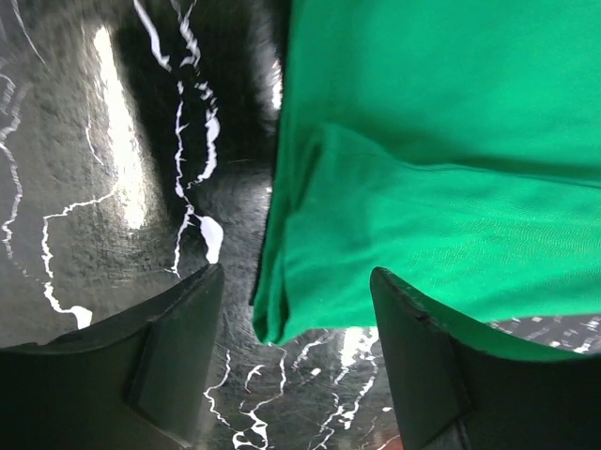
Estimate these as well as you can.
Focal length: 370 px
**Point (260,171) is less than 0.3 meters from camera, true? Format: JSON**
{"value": true}

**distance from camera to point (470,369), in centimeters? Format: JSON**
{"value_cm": 6.6}

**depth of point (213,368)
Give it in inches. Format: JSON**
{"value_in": 8.0}

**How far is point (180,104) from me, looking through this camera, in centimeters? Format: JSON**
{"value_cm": 12.0}

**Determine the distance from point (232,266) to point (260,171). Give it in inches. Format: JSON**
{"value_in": 1.9}

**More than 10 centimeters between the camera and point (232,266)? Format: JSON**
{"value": true}

